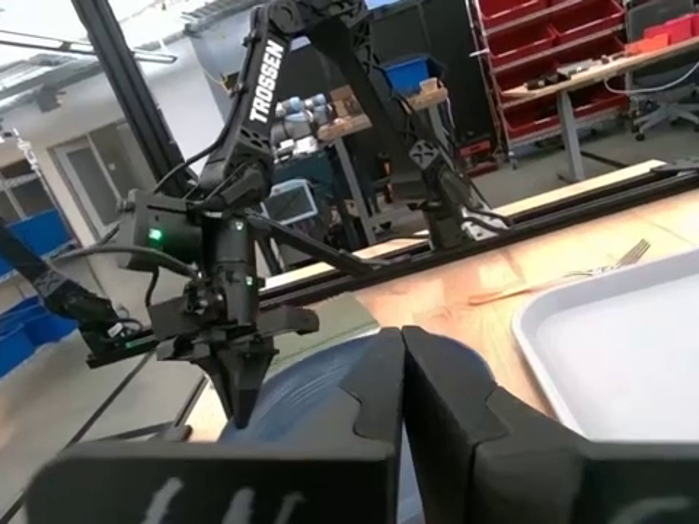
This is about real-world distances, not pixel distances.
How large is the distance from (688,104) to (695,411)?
389.5 centimetres

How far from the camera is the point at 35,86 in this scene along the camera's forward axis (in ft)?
14.237

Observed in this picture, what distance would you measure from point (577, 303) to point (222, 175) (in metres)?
0.368

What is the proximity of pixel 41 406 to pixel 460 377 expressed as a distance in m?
3.420

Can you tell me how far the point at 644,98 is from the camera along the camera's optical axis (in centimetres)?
338.3

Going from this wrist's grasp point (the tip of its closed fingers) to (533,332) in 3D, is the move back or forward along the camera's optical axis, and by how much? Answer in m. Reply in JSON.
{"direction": "forward", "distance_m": 0.336}

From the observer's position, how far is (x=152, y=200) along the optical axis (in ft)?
1.360

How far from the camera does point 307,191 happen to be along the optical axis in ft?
8.116

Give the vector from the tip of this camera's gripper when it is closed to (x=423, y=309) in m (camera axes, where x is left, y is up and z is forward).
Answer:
(-0.078, -0.038, 0.463)

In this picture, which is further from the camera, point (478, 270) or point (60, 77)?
point (60, 77)

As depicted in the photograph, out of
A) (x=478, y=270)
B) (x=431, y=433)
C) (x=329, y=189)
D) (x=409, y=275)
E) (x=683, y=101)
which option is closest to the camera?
(x=431, y=433)

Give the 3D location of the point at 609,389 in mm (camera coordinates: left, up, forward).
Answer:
(-197, -97, 353)

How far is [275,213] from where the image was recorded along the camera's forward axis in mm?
2502

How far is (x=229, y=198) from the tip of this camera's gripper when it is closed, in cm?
36.3

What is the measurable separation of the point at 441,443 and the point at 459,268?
58.7 centimetres

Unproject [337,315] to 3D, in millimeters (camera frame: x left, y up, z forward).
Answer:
(16, -68, 605)

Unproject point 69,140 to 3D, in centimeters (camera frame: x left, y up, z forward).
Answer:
(269.4, 116.7, 450.2)

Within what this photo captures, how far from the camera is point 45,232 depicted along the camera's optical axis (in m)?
3.316

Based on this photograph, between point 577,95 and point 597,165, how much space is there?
2.122 ft

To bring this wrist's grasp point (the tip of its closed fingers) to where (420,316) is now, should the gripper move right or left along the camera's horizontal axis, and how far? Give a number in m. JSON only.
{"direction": "right", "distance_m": 0.073}

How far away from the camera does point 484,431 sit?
0.060m

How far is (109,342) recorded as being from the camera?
2.470 ft

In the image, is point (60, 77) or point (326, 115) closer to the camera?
point (326, 115)

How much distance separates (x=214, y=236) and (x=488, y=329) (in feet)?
0.941

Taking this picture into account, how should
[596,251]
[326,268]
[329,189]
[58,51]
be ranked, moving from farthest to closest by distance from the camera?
[58,51] → [329,189] → [326,268] → [596,251]

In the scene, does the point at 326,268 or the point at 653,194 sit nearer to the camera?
the point at 653,194

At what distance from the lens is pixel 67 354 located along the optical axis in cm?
351.8
